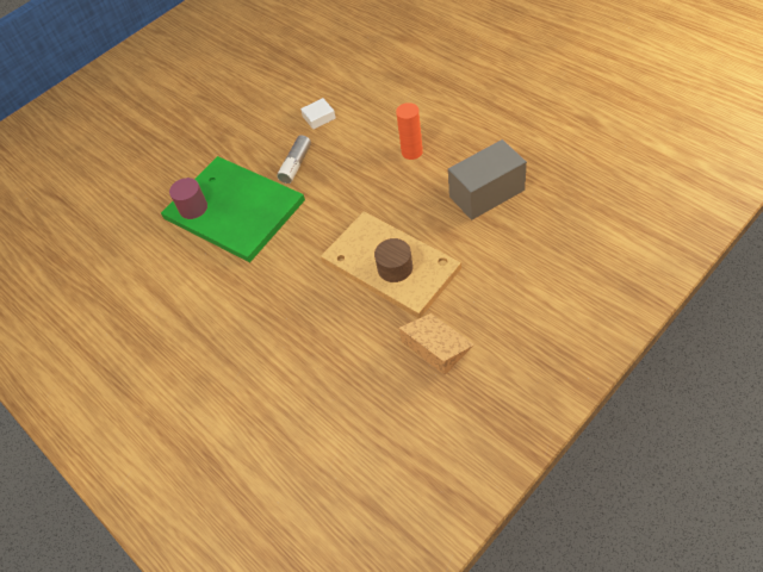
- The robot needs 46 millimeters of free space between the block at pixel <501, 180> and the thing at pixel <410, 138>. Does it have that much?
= Yes
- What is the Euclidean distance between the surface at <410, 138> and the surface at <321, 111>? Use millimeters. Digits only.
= 154
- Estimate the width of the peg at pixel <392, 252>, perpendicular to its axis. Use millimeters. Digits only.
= 42
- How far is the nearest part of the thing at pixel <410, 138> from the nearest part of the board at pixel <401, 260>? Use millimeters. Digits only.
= 109
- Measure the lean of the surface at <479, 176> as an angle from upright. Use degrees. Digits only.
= 90
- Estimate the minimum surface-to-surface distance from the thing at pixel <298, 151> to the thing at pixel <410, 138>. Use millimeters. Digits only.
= 123
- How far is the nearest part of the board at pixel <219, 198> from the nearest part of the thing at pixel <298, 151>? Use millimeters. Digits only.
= 9
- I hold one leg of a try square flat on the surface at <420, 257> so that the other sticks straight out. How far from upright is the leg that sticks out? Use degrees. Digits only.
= 0
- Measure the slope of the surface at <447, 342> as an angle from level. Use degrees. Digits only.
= 32
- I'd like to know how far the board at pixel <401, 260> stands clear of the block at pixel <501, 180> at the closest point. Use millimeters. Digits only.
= 66
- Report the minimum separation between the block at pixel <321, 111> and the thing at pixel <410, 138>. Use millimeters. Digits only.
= 116
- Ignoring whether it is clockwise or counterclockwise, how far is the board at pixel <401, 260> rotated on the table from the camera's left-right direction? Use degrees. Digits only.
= 38
